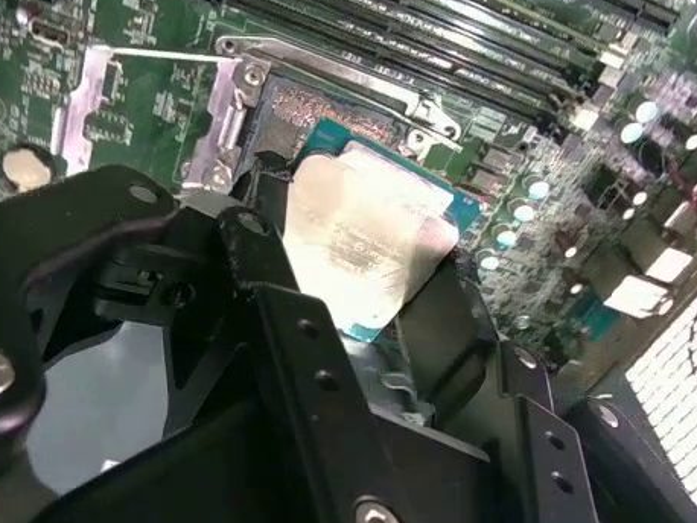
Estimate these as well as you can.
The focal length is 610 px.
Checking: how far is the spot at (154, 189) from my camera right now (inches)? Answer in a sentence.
The depth is 4.1 inches.
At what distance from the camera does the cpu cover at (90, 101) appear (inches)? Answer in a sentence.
The camera is 7.6 inches from the cpu cover at (90, 101).
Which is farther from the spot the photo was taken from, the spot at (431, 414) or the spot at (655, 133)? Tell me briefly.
Probably the spot at (655, 133).
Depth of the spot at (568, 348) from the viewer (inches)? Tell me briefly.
Around 11.9 inches.
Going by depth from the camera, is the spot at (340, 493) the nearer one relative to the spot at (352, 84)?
yep
